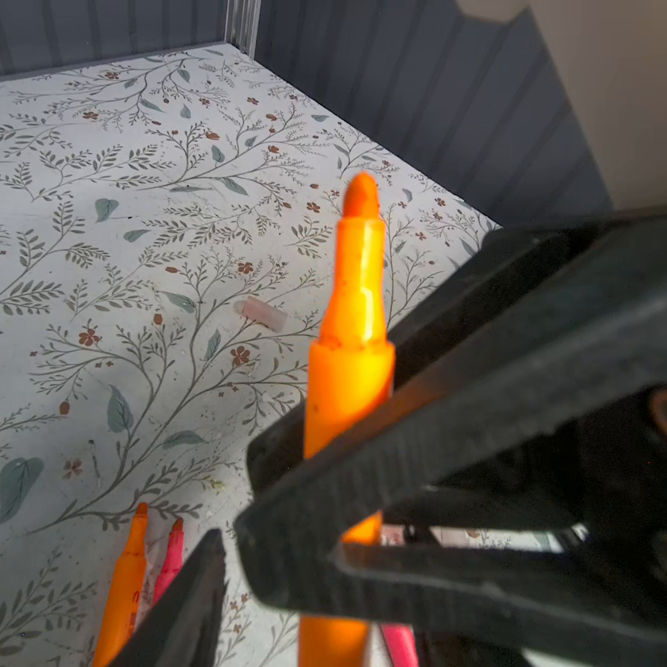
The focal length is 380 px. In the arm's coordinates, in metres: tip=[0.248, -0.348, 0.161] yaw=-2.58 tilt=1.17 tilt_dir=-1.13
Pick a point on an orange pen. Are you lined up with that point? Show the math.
Orange pen: at (334, 373)
Going straight down, the gripper lands at: (242, 611)
Offset right in the image ≈ -0.009 m (measured in the arm's xy plane; from this camera angle, the point appears right of the landing spot)
Offset up in the image ≈ 0.016 m
Image right, in the arm's axes = (cos(yaw), sin(yaw)) = (cos(-2.58), sin(-2.58)) = (-0.846, -0.533)
Image up, in the arm's axes = (-sin(yaw), cos(yaw)) = (0.533, -0.846)
Move = offset right × image right + offset up × image up = -0.009 × (-0.846, -0.533) + 0.016 × (0.533, -0.846) = (0.016, -0.009) m
New position = tip + move = (0.248, -0.348) + (0.016, -0.009) = (0.264, -0.357) m
Length of the move = √(0.016² + (-0.009)²) = 0.018 m
Lined up (within 0.02 m)? 0.018 < 0.02, so yes
